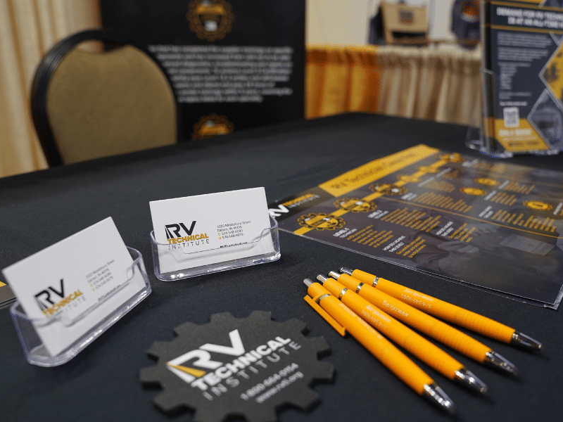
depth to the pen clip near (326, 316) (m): 0.344
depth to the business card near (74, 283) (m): 0.315
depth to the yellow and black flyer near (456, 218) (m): 0.510
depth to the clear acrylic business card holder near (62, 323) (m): 0.303
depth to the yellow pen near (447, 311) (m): 0.335
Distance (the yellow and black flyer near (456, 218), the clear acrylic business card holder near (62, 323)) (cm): 35.4
